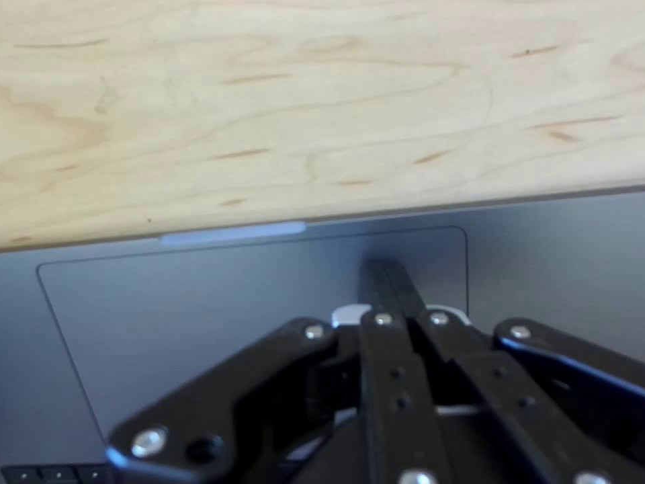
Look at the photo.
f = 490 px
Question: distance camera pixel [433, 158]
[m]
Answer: It's about 0.17 metres away.

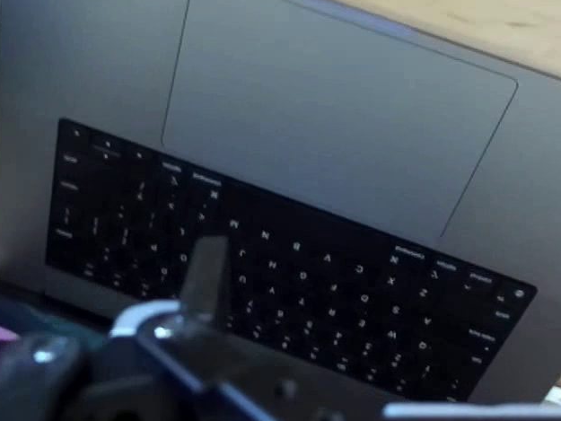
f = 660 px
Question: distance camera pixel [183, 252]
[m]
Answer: It's about 0.40 metres away.

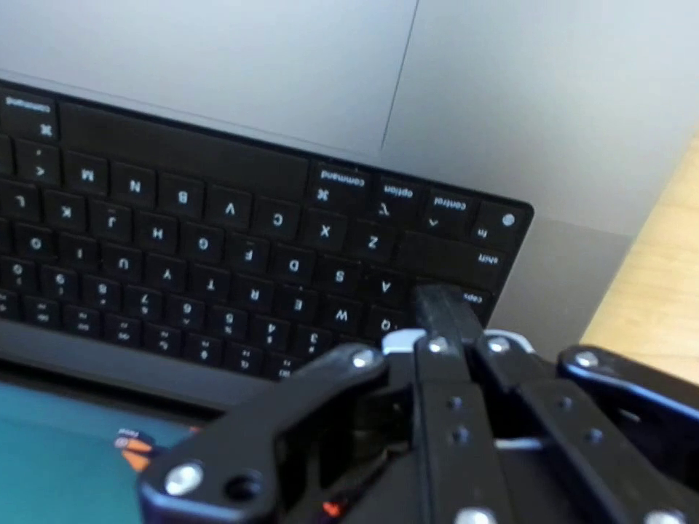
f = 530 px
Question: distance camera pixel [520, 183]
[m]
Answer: It's about 0.19 metres away.

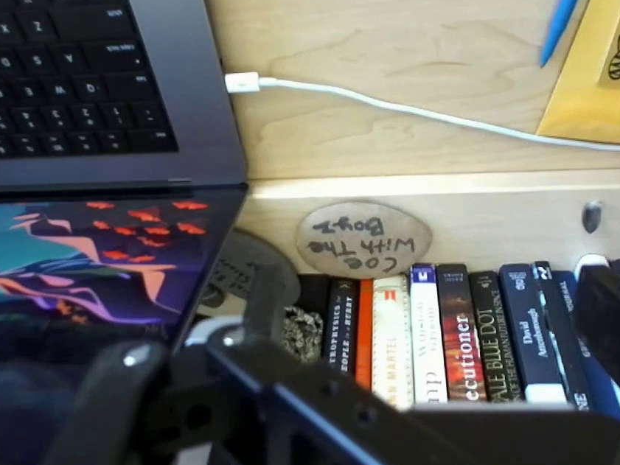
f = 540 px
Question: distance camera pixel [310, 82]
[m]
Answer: It's about 0.31 metres away.

